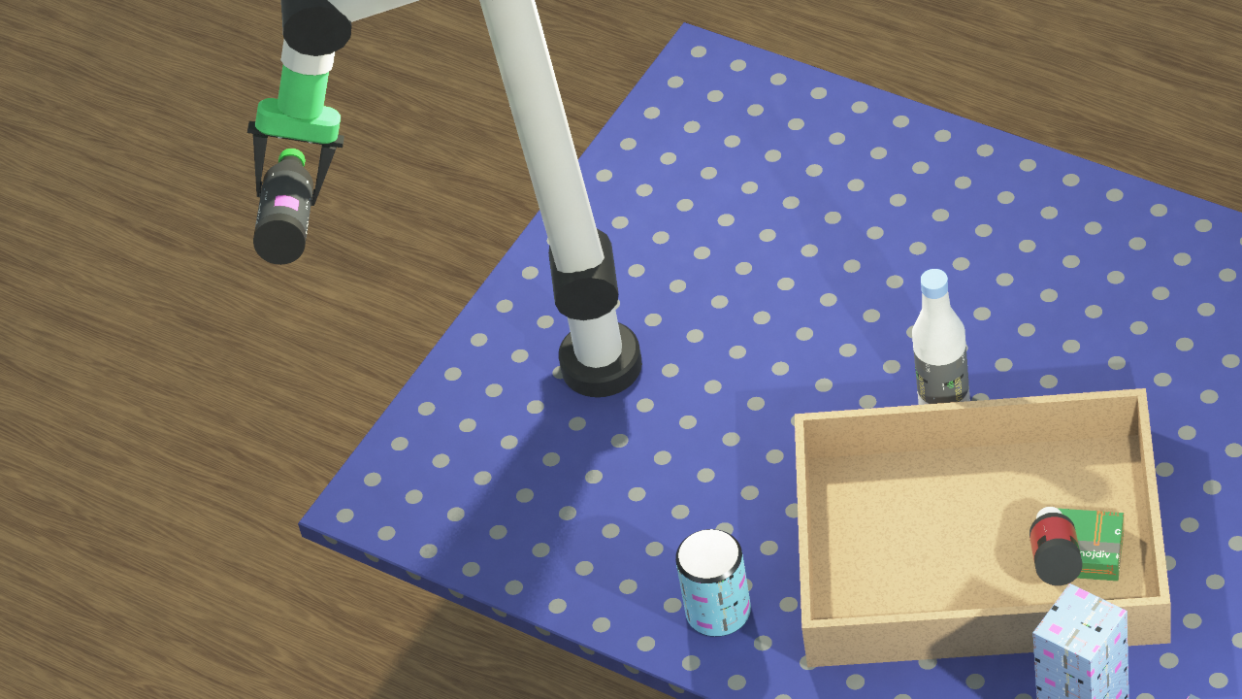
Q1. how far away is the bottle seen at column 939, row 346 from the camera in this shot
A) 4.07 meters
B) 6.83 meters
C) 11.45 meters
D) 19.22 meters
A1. A

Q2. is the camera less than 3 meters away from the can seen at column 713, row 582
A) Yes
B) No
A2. B

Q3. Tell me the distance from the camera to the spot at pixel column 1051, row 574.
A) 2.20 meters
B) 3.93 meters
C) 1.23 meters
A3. B

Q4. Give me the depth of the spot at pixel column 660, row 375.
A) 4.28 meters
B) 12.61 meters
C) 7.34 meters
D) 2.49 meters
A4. A

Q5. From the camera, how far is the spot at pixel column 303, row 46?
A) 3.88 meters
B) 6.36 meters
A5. A

